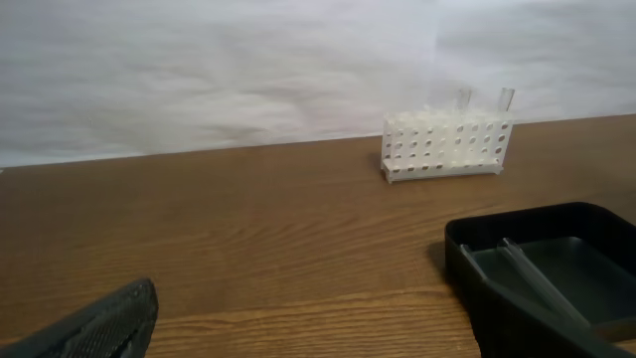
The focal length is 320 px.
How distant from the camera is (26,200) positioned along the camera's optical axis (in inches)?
19.73

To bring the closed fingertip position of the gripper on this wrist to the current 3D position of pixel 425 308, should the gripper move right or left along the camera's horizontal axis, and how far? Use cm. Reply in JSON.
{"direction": "right", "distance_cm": 10.5}

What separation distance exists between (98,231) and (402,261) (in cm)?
38.8

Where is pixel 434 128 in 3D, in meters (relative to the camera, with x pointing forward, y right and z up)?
(0.456, 0.175, 0.073)

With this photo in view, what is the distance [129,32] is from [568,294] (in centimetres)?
68.0

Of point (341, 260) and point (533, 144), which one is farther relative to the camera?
point (533, 144)

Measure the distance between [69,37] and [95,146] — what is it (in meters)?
0.192

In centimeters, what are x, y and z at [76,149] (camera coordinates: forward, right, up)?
(60.9, -44.9, 5.8)

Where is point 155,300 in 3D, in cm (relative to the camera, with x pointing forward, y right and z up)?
(9.9, -4.8, -3.7)

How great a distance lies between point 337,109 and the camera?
0.615m

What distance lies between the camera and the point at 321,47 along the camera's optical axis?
0.559m

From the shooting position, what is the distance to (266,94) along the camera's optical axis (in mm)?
591

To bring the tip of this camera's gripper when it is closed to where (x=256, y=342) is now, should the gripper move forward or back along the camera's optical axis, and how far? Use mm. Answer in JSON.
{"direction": "forward", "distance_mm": 179}

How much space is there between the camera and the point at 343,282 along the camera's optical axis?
32.7cm

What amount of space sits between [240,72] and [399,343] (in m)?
0.486

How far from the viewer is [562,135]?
1.993 ft

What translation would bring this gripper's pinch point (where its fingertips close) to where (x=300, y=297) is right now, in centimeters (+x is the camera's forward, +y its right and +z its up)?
(21.8, -1.0, -7.9)

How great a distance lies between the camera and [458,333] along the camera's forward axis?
0.893 ft

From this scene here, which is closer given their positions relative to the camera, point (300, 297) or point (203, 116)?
point (300, 297)

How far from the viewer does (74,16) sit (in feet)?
1.663

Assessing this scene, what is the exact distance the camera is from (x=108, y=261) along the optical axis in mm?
373

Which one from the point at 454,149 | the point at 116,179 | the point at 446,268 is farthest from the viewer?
the point at 116,179

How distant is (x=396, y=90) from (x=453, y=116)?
168mm

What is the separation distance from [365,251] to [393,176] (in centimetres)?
16.0

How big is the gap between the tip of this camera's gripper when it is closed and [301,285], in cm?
24.1

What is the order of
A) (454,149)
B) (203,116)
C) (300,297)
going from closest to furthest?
(300,297) → (454,149) → (203,116)

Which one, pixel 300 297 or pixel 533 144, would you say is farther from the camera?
pixel 533 144
